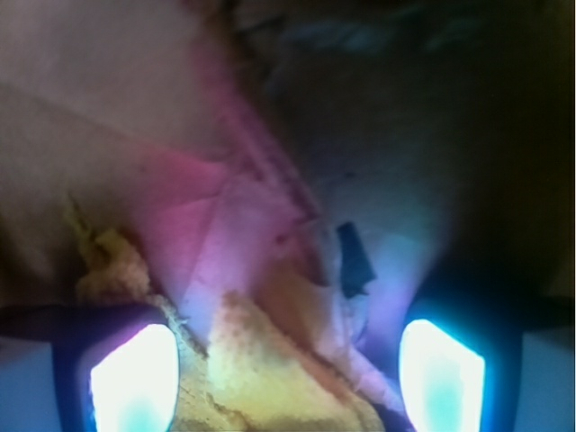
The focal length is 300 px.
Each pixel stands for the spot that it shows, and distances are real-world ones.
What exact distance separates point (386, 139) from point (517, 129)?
0.075ft

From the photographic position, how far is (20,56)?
1.90 inches

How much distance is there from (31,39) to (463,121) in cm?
7.8

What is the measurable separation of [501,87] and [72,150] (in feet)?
0.272

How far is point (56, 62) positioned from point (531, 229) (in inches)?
3.80

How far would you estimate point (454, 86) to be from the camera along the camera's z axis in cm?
4.8

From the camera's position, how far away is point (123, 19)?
4.5 cm

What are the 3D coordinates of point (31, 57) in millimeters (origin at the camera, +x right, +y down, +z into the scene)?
(-44, -30, 49)

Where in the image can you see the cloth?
[261, 369]

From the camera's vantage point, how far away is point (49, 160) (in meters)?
0.062

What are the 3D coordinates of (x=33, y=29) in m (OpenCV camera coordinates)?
(-0.042, -0.033, 0.046)

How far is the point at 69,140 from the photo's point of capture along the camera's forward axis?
2.34 inches

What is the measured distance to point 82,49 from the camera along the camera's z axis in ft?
0.158

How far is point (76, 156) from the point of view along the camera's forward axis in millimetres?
61

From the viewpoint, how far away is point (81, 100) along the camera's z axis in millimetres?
54
